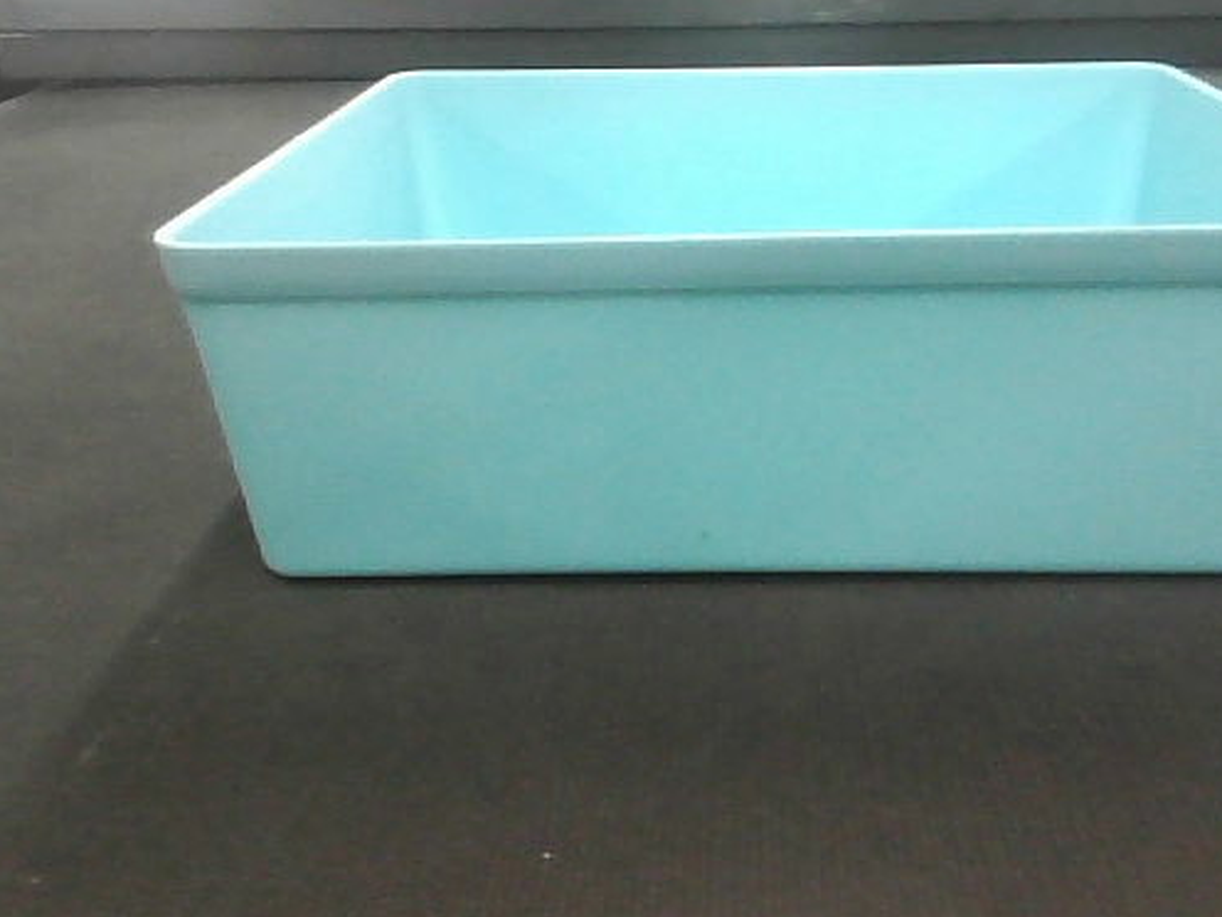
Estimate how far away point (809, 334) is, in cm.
30.2
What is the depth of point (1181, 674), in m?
0.296
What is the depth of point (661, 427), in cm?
31.6
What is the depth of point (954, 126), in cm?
50.7
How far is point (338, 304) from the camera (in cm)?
29.8
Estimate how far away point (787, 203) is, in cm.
52.0
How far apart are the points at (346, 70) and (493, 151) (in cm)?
61.9
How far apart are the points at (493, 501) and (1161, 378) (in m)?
0.175
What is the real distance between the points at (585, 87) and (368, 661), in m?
0.284
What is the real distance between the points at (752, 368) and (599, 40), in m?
0.807
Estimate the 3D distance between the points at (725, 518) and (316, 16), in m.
0.868
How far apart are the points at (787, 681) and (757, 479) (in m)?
0.054
